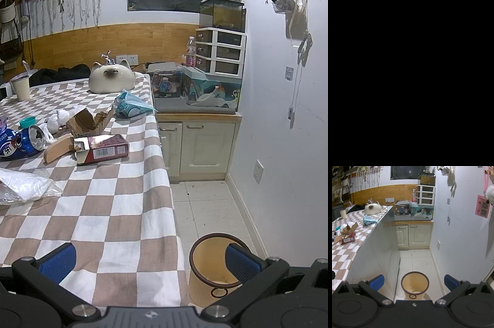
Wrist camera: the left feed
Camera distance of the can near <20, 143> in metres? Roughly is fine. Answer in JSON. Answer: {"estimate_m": 0.36}
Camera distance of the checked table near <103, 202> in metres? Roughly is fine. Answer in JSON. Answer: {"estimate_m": 0.28}
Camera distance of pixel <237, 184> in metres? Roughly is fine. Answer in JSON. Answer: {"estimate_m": 1.41}
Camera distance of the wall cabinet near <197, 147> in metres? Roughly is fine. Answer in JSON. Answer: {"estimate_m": 1.44}
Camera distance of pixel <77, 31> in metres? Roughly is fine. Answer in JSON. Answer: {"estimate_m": 1.46}
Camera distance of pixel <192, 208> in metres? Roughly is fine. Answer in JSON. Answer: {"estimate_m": 1.36}
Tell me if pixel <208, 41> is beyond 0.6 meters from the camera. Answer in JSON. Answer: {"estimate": true}
